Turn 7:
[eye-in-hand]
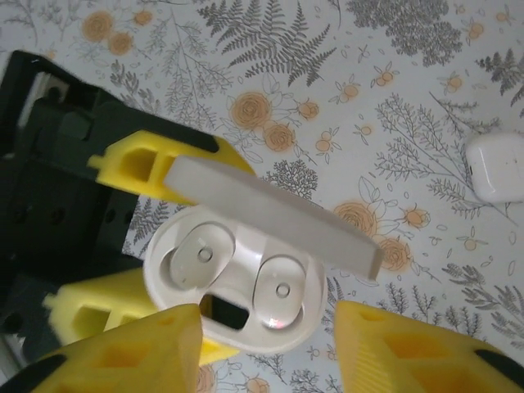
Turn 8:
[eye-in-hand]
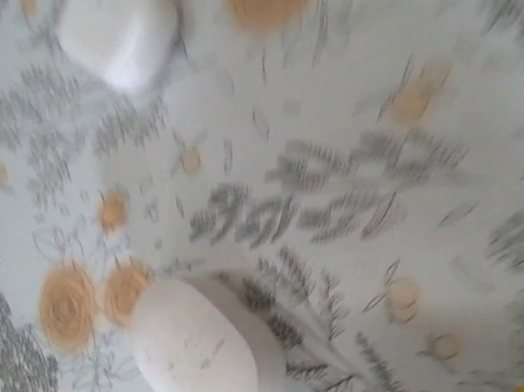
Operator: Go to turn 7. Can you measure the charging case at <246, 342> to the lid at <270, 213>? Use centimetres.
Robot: Around 5.5 cm.
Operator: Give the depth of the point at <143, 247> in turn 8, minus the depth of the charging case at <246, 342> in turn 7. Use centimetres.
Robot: 11.1 cm.
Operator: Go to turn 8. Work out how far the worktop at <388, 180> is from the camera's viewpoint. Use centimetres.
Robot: Around 15.6 cm.
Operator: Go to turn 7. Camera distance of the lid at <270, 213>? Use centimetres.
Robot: Around 6.5 cm.
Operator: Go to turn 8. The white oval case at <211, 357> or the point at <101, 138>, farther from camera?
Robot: The point at <101, 138>.
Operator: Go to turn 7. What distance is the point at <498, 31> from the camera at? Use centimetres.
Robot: Around 29.9 cm.
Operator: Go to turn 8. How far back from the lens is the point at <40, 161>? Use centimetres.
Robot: Around 25.5 cm.
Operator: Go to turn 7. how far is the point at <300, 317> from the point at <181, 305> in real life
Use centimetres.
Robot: Around 3.8 cm.
